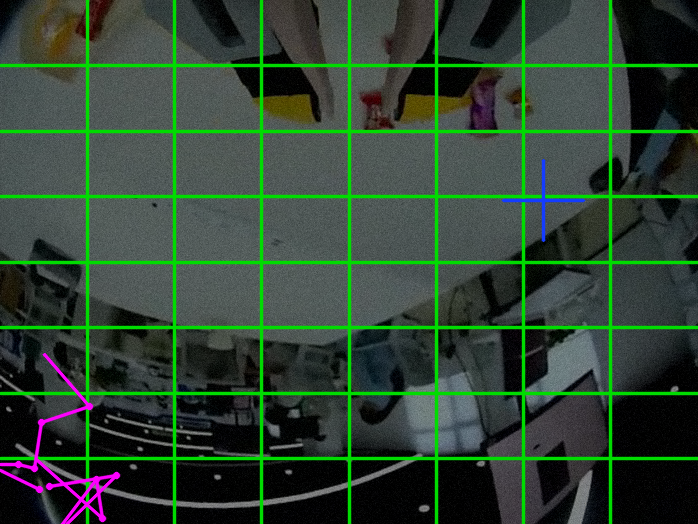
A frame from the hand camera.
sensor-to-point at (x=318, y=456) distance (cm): 470.8
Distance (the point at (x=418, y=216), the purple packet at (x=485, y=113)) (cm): 19.3
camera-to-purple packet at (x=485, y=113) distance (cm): 21.0
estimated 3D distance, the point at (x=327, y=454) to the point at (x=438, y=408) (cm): 277.4
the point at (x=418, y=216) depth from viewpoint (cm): 38.1
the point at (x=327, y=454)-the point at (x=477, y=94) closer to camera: point at (x=477, y=94)
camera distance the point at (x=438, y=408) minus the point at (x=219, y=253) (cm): 394.9
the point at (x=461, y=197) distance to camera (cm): 35.1
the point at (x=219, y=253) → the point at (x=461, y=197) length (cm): 39.3
